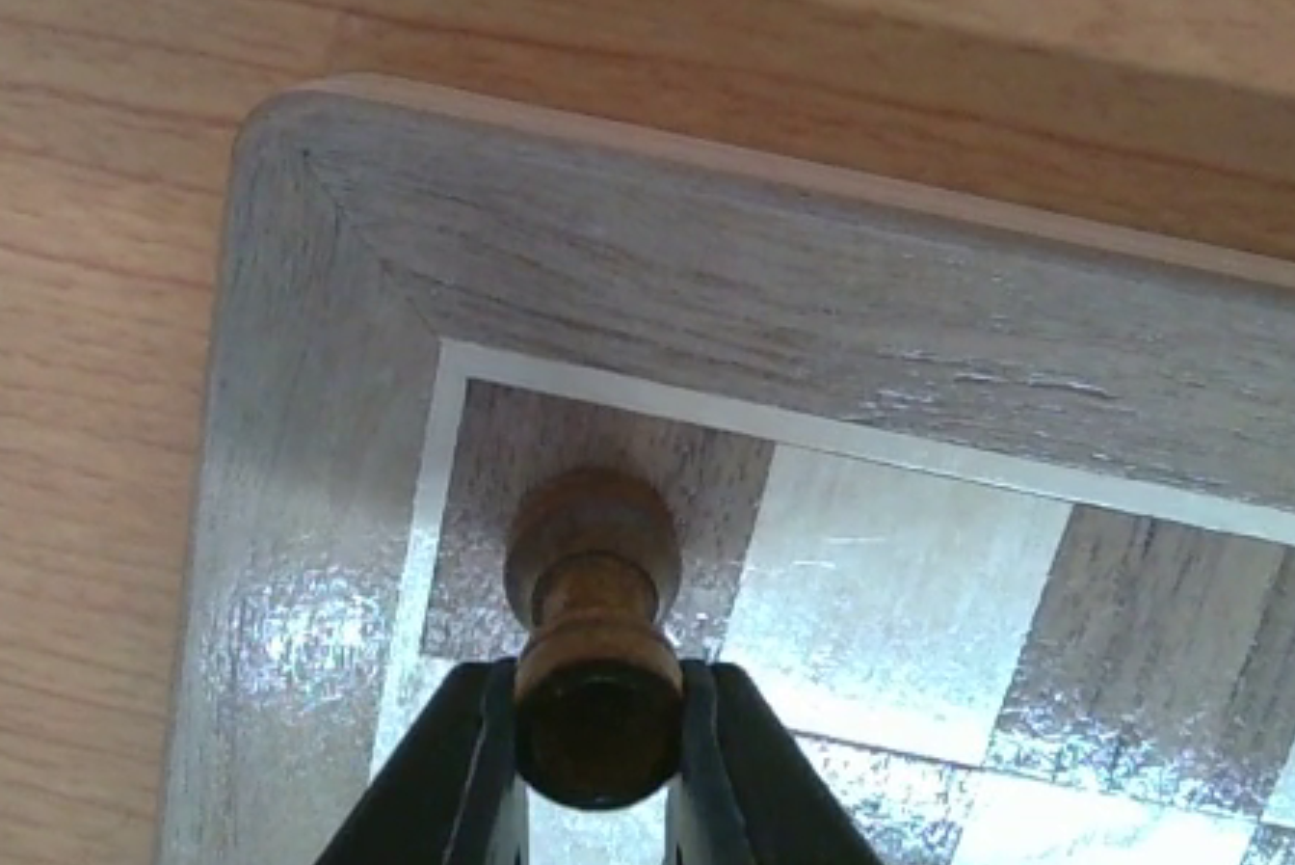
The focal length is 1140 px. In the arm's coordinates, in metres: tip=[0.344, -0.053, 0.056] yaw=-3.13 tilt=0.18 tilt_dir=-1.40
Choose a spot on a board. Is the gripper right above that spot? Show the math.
Board: at (302, 496)
Going straight down, the gripper lands at: (602, 731)
Offset right in the image ≈ -0.031 m
Offset up in the image ≈ 0.012 m
Image right, in the arm's axes = (cos(yaw), sin(yaw)) = (cos(-3.13), sin(-3.13)) = (-1.000, -0.012)
Image up, in the arm's axes = (-sin(yaw), cos(yaw)) = (0.012, -1.000)
Move = offset right · image right + offset up · image up = -0.031 · (-1.000, -0.012) + 0.012 · (0.012, -1.000) = (0.031, -0.012) m
New position = tip + move = (0.344, -0.053) + (0.031, -0.012) = (0.375, -0.065) m
Length of the move = √(0.031² + (-0.012)²) = 0.033 m
Lined up (within 0.02 m)? 0.033 ≥ 0.02, so no
